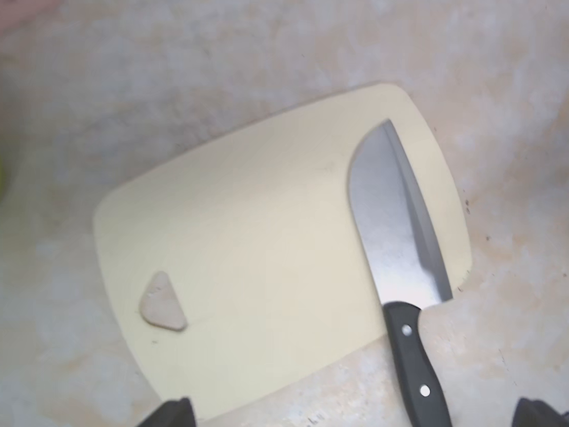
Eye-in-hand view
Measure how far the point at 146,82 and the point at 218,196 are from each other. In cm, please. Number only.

10.1

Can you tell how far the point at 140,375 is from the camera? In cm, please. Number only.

28.6

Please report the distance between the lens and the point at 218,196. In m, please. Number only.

0.288

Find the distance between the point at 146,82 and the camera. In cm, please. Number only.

29.3

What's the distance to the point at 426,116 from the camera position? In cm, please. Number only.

29.1

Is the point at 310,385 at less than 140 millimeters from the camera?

No.

